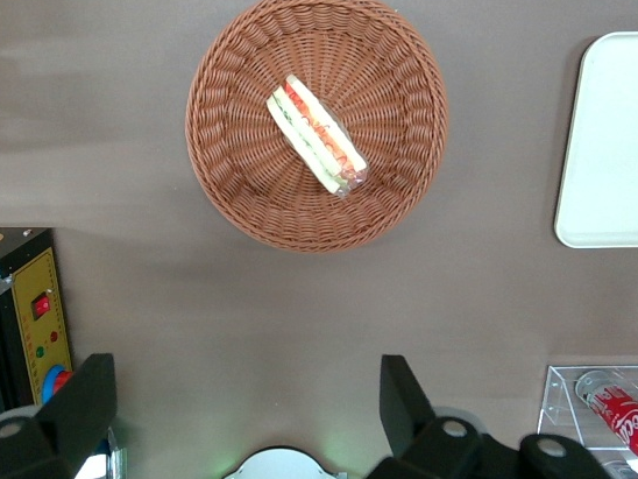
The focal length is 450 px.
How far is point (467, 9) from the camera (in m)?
0.522
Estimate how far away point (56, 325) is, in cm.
60.9
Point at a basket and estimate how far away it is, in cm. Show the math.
Position in the image: (355, 53)
Opposite edges: (186, 120), (446, 120)
Size in the image = 446 - 186 = 260 px
Physical size ~ 29.0 cm
Depth = focal length * physical size / size in the image = 450 * 29.0 / 260 = 50.2 cm
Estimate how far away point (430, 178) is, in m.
0.521
